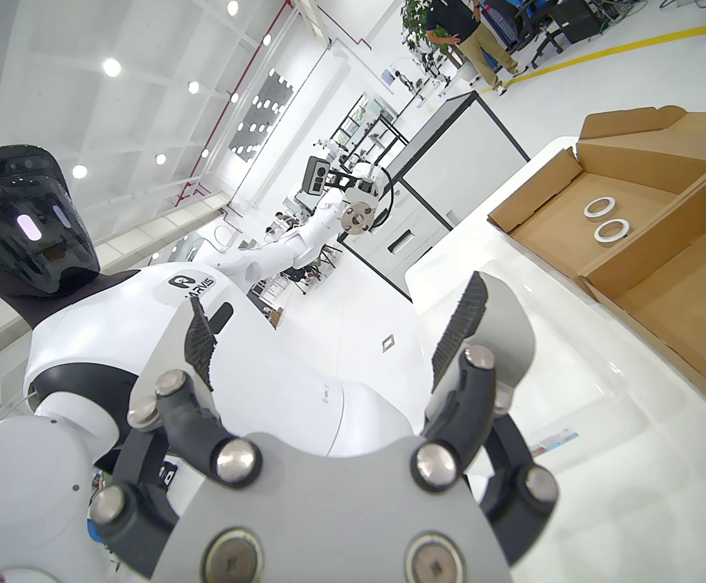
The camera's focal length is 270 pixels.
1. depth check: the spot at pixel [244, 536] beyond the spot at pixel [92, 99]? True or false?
false
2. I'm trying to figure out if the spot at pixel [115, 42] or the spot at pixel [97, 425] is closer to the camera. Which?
the spot at pixel [97, 425]
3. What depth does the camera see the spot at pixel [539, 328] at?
41.6 centimetres
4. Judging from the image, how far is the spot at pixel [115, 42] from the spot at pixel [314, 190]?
427.3 centimetres
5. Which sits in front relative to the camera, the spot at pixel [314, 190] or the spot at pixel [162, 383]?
the spot at pixel [162, 383]
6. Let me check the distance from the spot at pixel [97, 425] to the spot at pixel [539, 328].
62.3 centimetres
